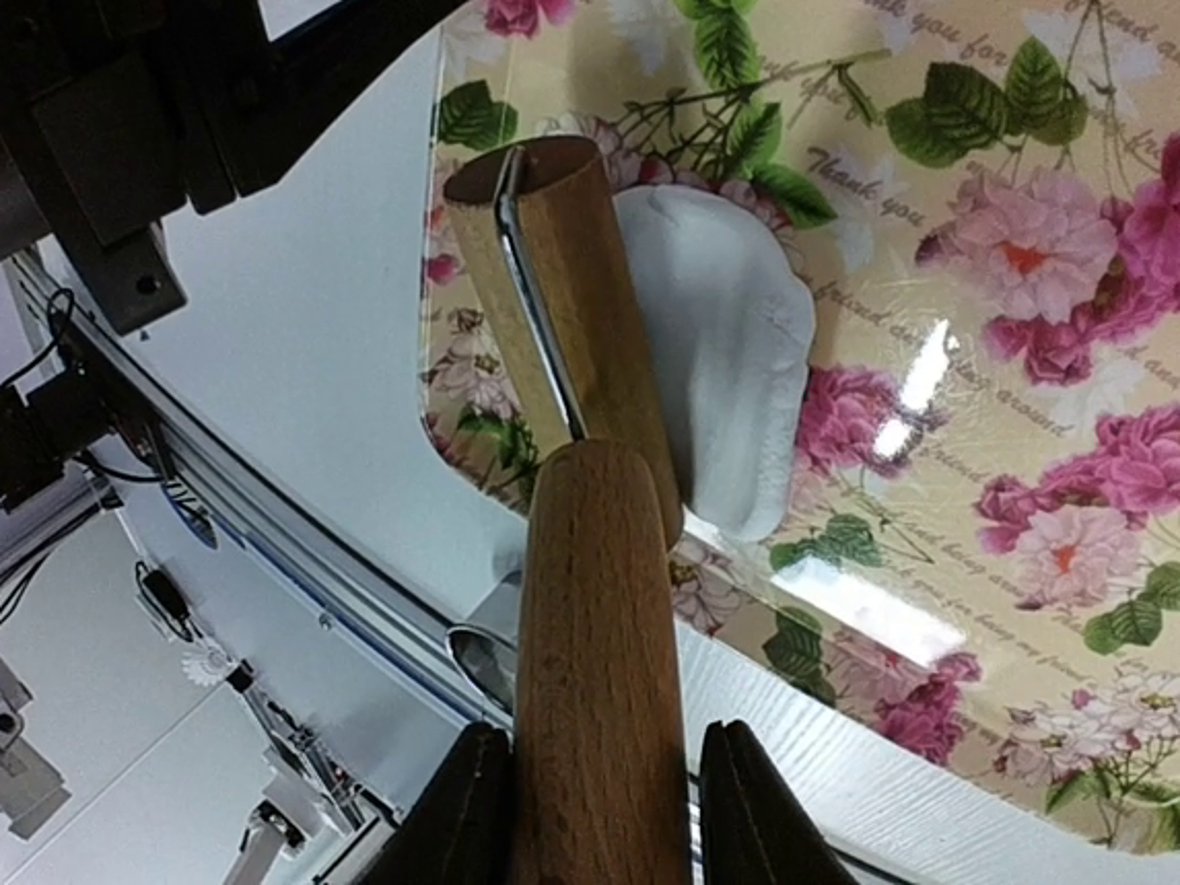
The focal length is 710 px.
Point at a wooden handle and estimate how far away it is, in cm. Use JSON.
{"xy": [602, 770], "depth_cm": 8.1}
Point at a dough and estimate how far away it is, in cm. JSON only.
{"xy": [725, 307], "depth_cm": 14.9}
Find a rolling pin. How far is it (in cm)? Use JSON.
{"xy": [598, 721], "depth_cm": 8.7}
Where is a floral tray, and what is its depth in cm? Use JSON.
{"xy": [999, 114], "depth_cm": 10.7}
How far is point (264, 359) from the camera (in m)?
0.307
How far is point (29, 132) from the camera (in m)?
0.068
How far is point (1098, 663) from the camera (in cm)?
15.0
